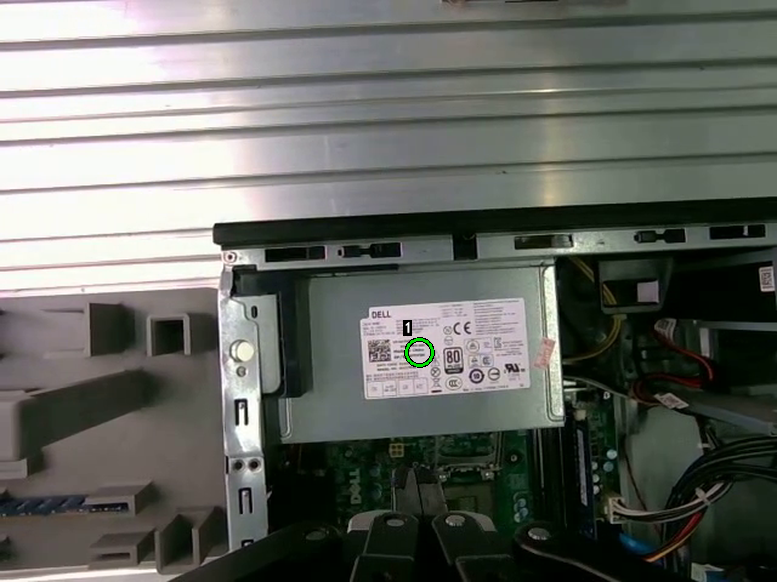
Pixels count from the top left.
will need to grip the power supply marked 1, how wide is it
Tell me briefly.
It measures about 7.9cm.
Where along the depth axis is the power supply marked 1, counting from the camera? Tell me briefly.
That's 22.4cm.
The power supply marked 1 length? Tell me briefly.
I'd put the power supply marked 1 at 11.6cm.
